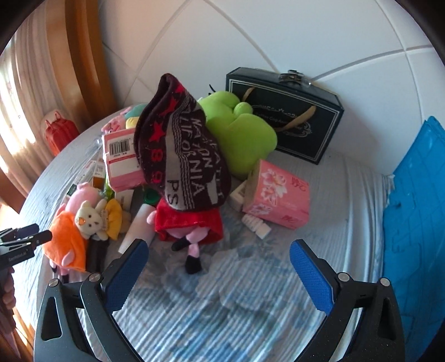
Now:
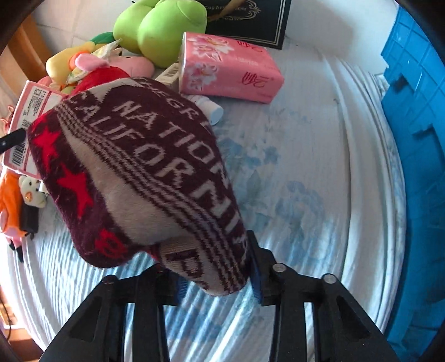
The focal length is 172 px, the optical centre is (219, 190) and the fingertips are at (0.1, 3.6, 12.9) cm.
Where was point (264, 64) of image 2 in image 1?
[300, 207]
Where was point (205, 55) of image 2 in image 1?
[268, 198]
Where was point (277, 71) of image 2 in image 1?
[306, 214]
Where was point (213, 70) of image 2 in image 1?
[268, 209]
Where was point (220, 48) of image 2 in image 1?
[278, 190]
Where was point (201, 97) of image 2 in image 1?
[258, 221]
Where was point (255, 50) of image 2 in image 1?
[301, 189]
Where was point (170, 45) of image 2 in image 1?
[245, 165]
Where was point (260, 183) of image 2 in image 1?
[285, 284]
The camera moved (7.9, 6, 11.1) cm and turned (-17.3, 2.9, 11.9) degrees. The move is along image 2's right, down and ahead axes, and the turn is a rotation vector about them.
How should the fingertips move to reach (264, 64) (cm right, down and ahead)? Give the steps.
In image 1: (300, 207)
Lens distortion: too large to triangulate
Depth by eye ≈ 15.6 cm
Right of the camera ≈ 5.3 cm
Down from the camera ≈ -14.6 cm
Offset = (right, down, depth) - fingertips = (5.3, -14.6, 15.6) - (0.1, 3.6, 12.9) = (5.2, -18.2, 2.7) cm
Between the fingers? no
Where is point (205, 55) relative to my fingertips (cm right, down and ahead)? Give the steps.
In image 1: (268, 198)
Lens distortion: too large to triangulate
Depth by eye ≈ 13.5 cm
Right of the camera ≈ -1.3 cm
Down from the camera ≈ -13.7 cm
Offset = (right, down, depth) - fingertips = (-1.3, -13.7, 13.5) - (0.1, 3.6, 12.9) = (-1.4, -17.3, 0.6) cm
Between the fingers? no
